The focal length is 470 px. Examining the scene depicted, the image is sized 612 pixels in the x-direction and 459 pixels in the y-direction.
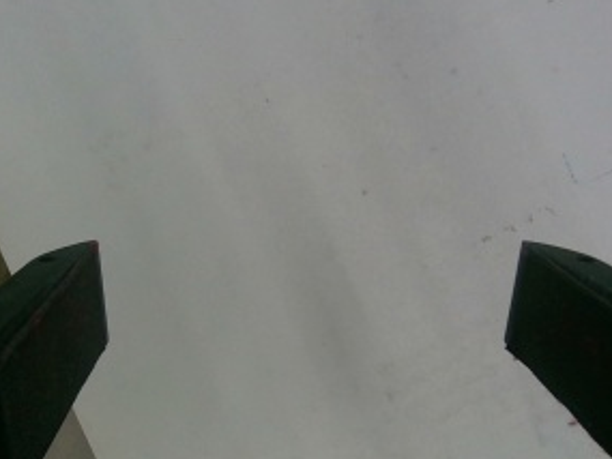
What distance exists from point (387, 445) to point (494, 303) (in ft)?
0.27

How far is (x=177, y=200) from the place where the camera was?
0.682 ft

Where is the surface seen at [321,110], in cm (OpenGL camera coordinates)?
(0.6, 5.3, -20.9)

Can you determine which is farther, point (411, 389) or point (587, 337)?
point (411, 389)

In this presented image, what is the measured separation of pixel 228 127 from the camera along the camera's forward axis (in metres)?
0.21

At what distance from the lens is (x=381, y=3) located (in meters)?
0.21

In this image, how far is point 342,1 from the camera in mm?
208

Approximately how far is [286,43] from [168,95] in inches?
2.26

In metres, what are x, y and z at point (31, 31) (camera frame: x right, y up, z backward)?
(-0.126, 0.091, -0.202)

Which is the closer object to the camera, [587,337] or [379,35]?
[587,337]

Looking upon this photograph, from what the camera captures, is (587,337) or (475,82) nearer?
(587,337)

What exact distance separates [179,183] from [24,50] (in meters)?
0.09

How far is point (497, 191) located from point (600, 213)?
4.6 centimetres

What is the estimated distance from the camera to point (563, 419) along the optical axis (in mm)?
220

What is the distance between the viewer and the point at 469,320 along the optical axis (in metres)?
0.22

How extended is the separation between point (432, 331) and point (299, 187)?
0.09 metres

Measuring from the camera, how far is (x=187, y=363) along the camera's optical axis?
0.694 ft

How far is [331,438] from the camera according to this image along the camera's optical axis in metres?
0.21

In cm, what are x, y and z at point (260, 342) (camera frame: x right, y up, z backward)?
(-2.1, -5.2, -21.2)

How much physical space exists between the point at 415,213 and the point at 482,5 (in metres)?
0.09

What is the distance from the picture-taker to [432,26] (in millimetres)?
210
